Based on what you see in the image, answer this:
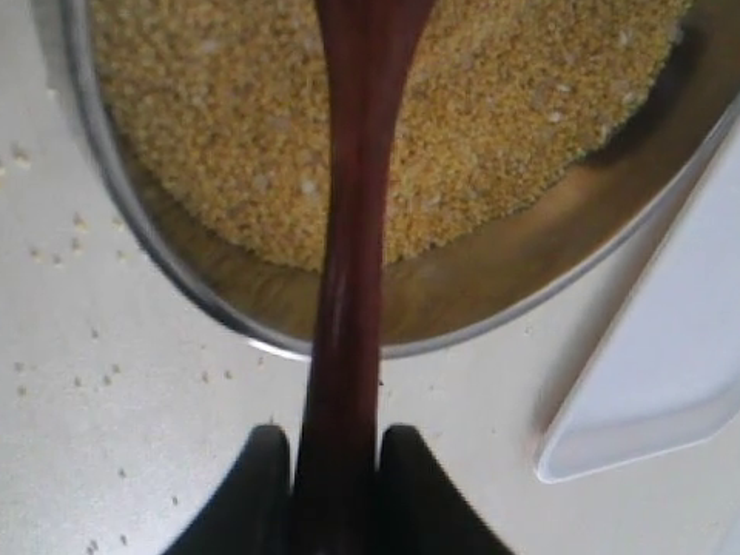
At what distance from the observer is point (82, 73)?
80mm

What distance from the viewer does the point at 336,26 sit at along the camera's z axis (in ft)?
0.340

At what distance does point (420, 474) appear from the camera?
0.326 feet

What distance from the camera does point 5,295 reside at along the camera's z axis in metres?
0.160

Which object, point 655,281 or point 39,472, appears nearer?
point 39,472

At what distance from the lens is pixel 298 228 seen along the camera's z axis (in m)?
0.134

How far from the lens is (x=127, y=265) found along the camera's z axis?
6.82 inches

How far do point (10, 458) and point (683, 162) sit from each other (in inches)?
6.61

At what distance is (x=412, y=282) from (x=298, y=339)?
3.8 centimetres

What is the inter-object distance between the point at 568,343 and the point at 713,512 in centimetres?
37.3

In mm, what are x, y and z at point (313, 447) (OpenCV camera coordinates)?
(-8, 23, 103)

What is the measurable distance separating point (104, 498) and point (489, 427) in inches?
6.47

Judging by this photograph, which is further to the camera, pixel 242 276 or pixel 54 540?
pixel 54 540

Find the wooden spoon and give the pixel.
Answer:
[349,250]

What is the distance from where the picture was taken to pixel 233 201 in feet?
0.406

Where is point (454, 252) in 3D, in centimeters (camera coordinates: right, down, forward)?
(1.7, -0.5, 15.7)

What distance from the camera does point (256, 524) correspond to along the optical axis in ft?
0.279

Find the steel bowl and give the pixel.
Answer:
[235, 313]

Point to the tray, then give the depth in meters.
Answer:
(711, 296), 0.362 meters

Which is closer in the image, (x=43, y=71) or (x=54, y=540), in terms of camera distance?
(x=43, y=71)

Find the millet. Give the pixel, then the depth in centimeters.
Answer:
[204, 96], 11.1 centimeters
